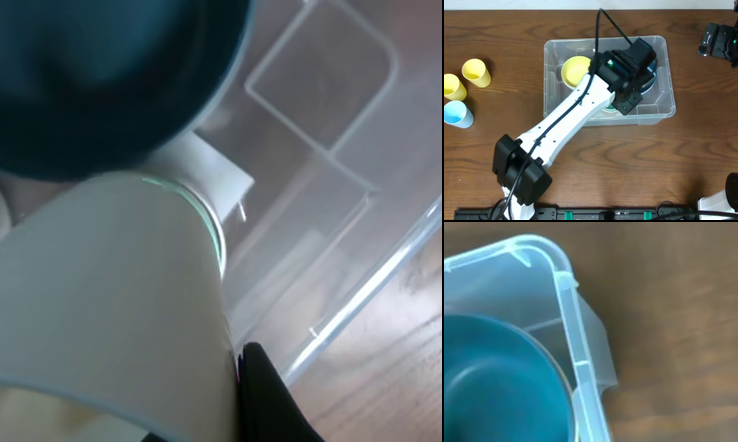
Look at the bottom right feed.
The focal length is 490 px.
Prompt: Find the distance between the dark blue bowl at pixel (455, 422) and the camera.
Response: 428 millimeters.

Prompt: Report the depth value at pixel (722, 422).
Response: 393 millimeters.

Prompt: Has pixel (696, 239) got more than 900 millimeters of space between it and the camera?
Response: Nope.

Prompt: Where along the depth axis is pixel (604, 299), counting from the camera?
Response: 446 millimeters.

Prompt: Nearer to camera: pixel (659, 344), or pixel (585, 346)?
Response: Pixel (585, 346).

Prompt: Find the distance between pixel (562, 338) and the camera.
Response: 437 millimeters.

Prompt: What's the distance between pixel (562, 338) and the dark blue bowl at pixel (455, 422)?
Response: 110 millimeters.

